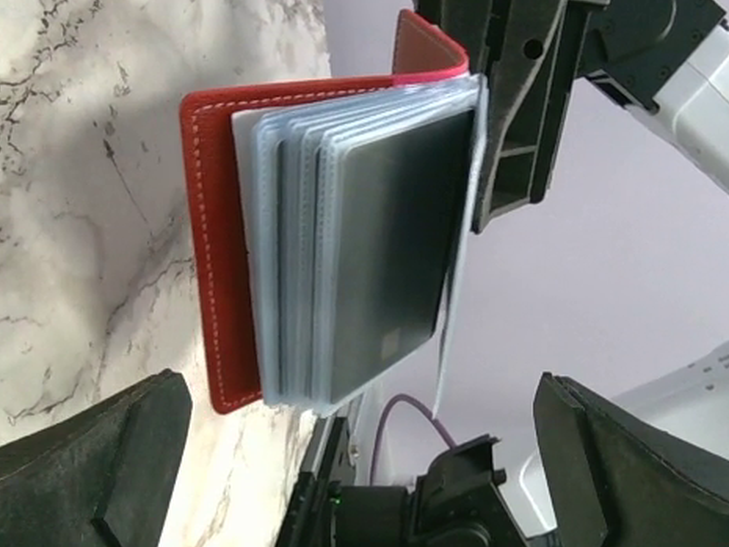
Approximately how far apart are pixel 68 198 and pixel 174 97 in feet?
0.30

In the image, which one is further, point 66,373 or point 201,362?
point 201,362

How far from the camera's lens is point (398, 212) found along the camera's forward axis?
169 mm

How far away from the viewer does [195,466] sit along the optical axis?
0.879ft

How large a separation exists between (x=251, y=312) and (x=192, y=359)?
0.349 feet

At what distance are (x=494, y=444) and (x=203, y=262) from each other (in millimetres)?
340

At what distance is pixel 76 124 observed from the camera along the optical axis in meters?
0.20

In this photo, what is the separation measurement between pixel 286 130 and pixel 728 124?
0.906 ft

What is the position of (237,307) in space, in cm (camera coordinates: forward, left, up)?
(17.4, 3.6, -1.0)

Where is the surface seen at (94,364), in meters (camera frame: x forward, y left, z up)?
(0.203, 0.089, -0.030)

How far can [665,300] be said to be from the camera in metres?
0.66

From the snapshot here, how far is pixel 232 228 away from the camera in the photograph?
161 mm

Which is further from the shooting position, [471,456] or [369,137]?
[471,456]

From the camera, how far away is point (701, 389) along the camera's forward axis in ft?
1.25

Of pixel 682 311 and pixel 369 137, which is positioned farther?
pixel 682 311

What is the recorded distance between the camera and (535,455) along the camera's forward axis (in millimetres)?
410

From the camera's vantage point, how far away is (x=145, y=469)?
0.406 feet

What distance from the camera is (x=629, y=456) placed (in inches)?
3.67

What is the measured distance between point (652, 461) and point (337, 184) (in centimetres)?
9.0

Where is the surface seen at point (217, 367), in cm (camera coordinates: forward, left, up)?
(18.0, 4.3, -2.8)

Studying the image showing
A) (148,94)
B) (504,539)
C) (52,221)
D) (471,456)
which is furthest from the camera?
(471,456)

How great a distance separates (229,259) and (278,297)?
0.02m

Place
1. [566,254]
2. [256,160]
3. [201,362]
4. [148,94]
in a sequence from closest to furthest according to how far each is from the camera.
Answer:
1. [256,160]
2. [148,94]
3. [201,362]
4. [566,254]
